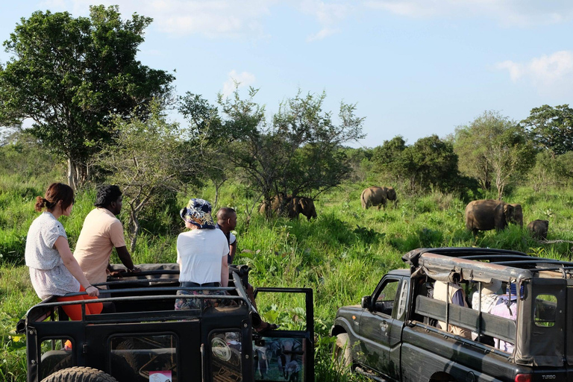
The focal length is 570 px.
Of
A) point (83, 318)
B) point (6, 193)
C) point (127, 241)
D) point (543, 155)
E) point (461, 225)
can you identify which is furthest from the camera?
point (543, 155)

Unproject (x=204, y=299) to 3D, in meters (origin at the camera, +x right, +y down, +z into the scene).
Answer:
(-0.57, 0.76, 3.95)

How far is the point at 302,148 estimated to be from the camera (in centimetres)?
1577

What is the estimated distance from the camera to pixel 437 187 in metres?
25.0

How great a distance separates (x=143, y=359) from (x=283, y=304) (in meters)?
4.76

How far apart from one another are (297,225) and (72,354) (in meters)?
10.0

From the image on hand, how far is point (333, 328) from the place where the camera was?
23.7ft

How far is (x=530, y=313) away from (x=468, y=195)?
2207 cm

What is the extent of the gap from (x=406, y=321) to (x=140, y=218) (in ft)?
28.1

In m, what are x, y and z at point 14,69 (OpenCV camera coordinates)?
(-7.24, -3.25, 15.12)

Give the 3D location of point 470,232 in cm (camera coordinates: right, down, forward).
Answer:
(540, 122, 1667)

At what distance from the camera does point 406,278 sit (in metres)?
5.83

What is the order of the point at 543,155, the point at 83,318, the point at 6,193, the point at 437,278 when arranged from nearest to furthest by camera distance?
the point at 83,318, the point at 437,278, the point at 6,193, the point at 543,155

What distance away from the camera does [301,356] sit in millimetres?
4992

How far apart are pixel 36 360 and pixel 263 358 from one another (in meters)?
1.95

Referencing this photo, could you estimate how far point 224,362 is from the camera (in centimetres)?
379

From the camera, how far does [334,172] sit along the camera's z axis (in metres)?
15.8

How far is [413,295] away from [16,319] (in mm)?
5108

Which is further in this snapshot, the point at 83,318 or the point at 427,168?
the point at 427,168

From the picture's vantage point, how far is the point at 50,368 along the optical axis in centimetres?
380

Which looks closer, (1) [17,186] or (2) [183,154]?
(2) [183,154]

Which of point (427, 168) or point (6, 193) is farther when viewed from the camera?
point (427, 168)

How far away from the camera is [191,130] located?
48.5 feet
